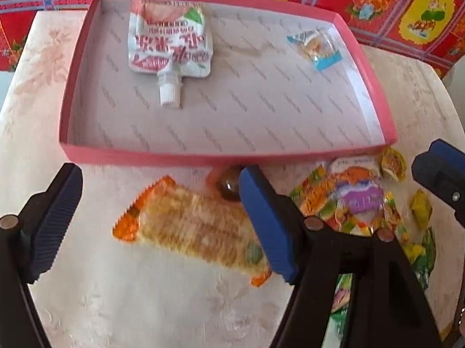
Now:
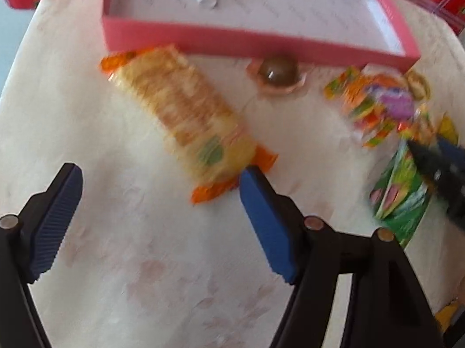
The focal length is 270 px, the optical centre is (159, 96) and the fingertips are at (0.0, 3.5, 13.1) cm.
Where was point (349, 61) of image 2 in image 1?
[318, 158]
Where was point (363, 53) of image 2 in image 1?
[331, 153]
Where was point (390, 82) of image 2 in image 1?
[360, 173]
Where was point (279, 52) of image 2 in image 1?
[240, 163]
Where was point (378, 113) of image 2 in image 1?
[339, 217]
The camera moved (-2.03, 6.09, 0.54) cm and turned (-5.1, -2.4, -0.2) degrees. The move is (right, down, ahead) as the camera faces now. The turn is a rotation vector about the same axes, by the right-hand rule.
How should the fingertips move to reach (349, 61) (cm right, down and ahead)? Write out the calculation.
Same point in image 1: (318, 158)
Lens distortion: too large to triangulate
Depth by eye ~ 17.0 cm
Right of the camera ~ 14.8 cm
Down from the camera ~ -2.7 cm
From the fingertips = (right, down, depth) - fingertips = (14.8, -2.7, 17.0) - (0.0, 3.5, 13.1) = (14.8, -6.2, 3.9) cm
Between the fingers? no
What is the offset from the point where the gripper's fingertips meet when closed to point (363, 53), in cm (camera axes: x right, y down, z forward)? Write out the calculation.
Same point in image 1: (331, 153)
Lens distortion: too large to triangulate
Depth by eye ~ 15.9 cm
Right of the camera ~ 15.4 cm
Down from the camera ~ -3.2 cm
From the fingertips = (right, down, depth) - fingertips = (15.4, -3.2, 15.9) - (0.0, 3.5, 13.1) = (15.4, -6.7, 2.8) cm
Between the fingers? no
